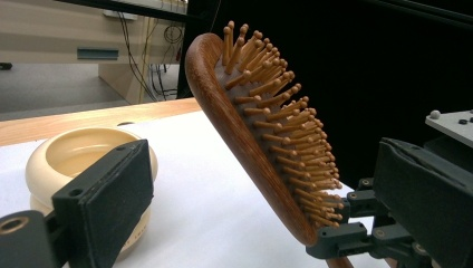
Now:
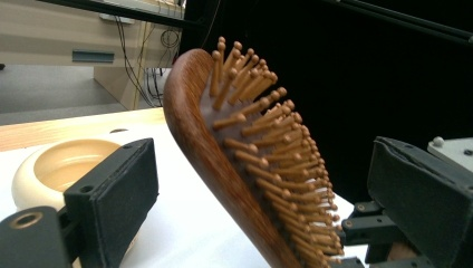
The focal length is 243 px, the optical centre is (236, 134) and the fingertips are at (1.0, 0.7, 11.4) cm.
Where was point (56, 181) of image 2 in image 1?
[69, 169]
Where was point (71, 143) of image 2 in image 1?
[81, 132]
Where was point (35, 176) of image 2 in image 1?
[47, 164]
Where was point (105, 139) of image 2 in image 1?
[114, 128]
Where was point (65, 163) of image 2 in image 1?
[76, 152]
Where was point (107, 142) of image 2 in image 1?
[116, 131]
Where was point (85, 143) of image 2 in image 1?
[94, 133]
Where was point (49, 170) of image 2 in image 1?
[61, 158]
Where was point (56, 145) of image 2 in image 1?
[66, 134]
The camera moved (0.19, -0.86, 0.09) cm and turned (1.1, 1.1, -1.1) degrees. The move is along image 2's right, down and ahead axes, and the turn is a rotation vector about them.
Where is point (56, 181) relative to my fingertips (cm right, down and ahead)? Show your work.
Same point in image 1: (69, 169)
Lens distortion: small
With the camera's turn undone = (69, 169) rotated by (-1.1, -1.1, 1.1) degrees = (61, 171)
Shift in y = 171 − 181 = -10 px
Pixels from centre = 171 − 134 = 37 px
Depth = (focal length × move down − pixels from centre × move ahead) / shift = (243 × (-0.86) − 37 × 0.09) / (-10) = (-208.98 − 3.33) / (-10) = -212.31 / (-10) = 21.2 cm
Right of the camera ≈ -16.0 cm
Down from the camera ≈ 4.2 cm
Offset = (right, down, depth) − fingertips = (-16.0, 4.2, 21.2) − (1.0, 0.7, 11.4) = (-17.0, 3.5, 9.8) cm
Would closing now pinch that exact spot? no
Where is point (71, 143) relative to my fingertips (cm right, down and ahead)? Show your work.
Same point in image 1: (81, 132)
Lens distortion: small
With the camera's turn undone = (81, 132) rotated by (-1.1, -1.1, 1.1) degrees = (74, 134)
Shift in y = 134 − 143 = -9 px, too small to triangulate
Depth ≈ 22.7 cm
Right of the camera ≈ -15.6 cm
Down from the camera ≈ 0.9 cm
Offset = (right, down, depth) − fingertips = (-15.6, 0.9, 22.7) − (1.0, 0.7, 11.4) = (-16.6, 0.2, 11.3) cm
Would closing now pinch that exact spot? no
